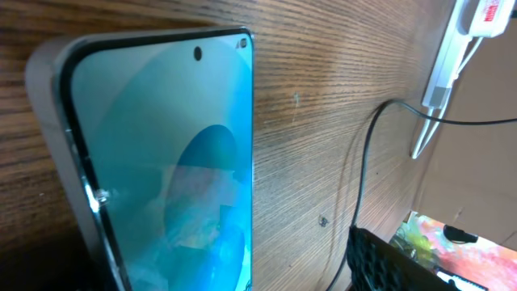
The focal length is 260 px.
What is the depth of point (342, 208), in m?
0.256
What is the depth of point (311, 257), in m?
0.235
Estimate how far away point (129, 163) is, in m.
0.061
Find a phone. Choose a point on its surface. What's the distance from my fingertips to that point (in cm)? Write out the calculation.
Where the fingertips would meet: at (256, 239), depth: about 9.5 cm
Phone: at (140, 95), depth: about 6.0 cm
Ahead = object depth - fingertip depth = 6.0 - 9.5 = -3.5 cm
Right of the fingertips: about -2.6 cm
Down from the fingertips: about -4.5 cm
Distance = sqrt(ahead^2 + right^2 + down^2) = sqrt((-3.5)^2 + (-2.6)^2 + (-4.5)^2) = 6.3 cm
